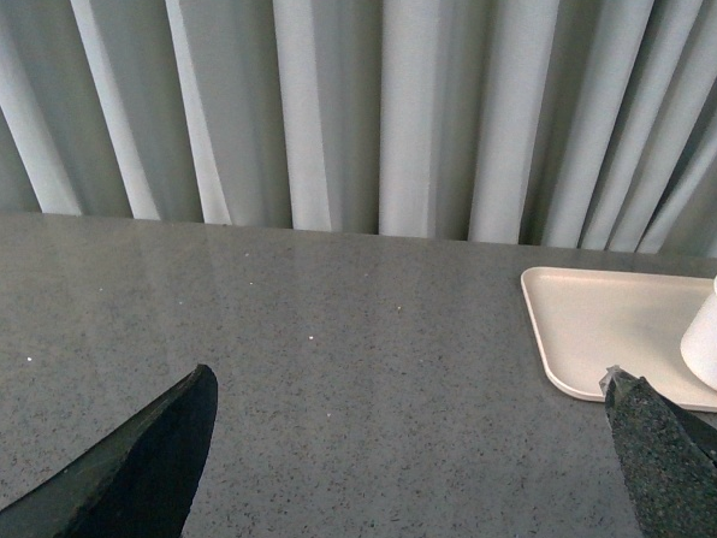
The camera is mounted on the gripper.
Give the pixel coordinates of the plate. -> (593, 330)
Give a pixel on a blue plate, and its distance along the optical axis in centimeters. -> I'd need a view that shows the blue plate, and this one doesn't.
